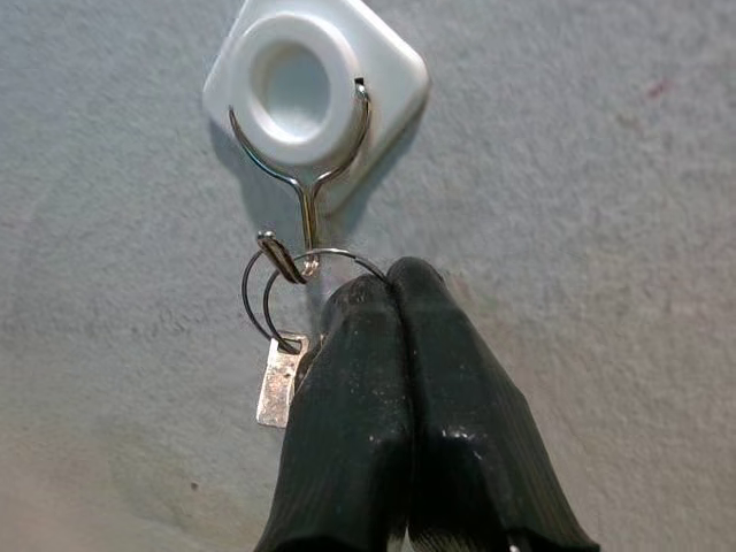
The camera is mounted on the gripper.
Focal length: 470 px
Checking: how far is the point at <354, 324> from my camera right now? Give it in cm.
7.0 cm
depth from camera for the point at <62, 403>
Give it in cm.
19.3 cm
Okay, the point at <561, 239> versus the point at <93, 176>: which one's closer to the camera?
the point at <561, 239>
Depth estimate for the point at <334, 159>, please. Give it in cm.
10.1 cm
How far is the point at <362, 133> from where the picture was taken? Give it in cm.
10.0 cm
Please tell me the depth of the point at <619, 139> as seen from the camera. Give it in cm.
8.8 cm
What distance separates the point at <561, 239> from the point at <354, 324>? Give it in cm.
5.3 cm
Q: distance between the point at <334, 159> and the point at <62, 403>? Give it in cm.
16.9 cm
